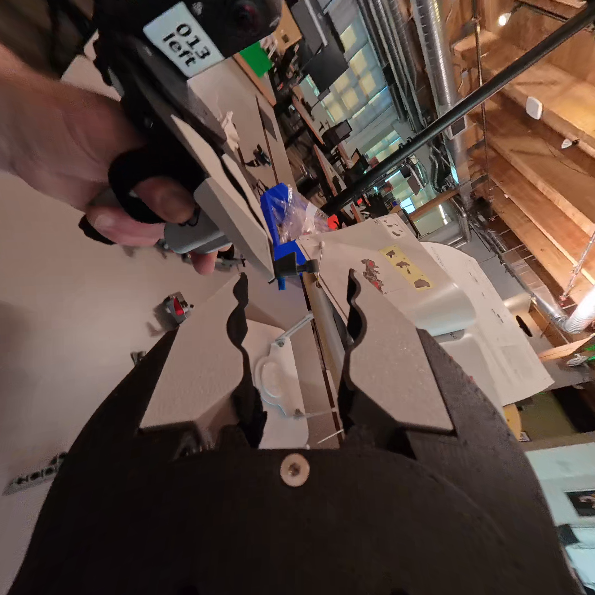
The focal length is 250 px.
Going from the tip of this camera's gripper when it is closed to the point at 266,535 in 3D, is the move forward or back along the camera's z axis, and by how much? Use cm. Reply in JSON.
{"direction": "back", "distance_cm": 11.1}

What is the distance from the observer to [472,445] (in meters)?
0.06

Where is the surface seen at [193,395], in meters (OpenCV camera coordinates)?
(-0.028, 0.027, 0.068)

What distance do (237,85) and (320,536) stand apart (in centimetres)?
159.8

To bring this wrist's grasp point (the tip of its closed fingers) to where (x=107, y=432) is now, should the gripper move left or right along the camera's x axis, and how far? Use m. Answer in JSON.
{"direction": "left", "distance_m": 0.045}

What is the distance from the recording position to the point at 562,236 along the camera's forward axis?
4.49m

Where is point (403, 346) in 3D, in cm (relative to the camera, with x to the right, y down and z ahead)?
(3.6, 1.6, 8.4)

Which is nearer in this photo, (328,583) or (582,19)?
(328,583)

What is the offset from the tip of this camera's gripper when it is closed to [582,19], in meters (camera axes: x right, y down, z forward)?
(0.860, -0.825, 0.601)

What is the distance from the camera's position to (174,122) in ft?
0.43

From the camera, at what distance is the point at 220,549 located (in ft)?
0.13

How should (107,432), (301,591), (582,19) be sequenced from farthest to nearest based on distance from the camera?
1. (582,19)
2. (107,432)
3. (301,591)

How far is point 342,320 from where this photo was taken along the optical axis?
0.34 metres

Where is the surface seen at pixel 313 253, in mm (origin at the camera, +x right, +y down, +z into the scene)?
(26, -73, 408)

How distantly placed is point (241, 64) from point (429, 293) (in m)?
1.74

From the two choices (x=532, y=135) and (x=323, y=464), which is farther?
(x=532, y=135)

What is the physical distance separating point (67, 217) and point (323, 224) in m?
0.62

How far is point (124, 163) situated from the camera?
0.14 metres

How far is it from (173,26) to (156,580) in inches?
9.22

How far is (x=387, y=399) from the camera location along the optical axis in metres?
0.07

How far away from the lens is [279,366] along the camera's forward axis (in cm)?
48.2

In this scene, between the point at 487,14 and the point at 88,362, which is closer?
the point at 88,362

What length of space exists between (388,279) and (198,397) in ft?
1.14

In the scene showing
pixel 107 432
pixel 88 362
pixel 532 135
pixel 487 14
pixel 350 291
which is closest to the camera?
pixel 107 432

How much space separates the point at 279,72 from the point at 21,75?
186.43 inches

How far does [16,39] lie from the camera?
1.24 meters

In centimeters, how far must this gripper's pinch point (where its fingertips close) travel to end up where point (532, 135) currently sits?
622.5
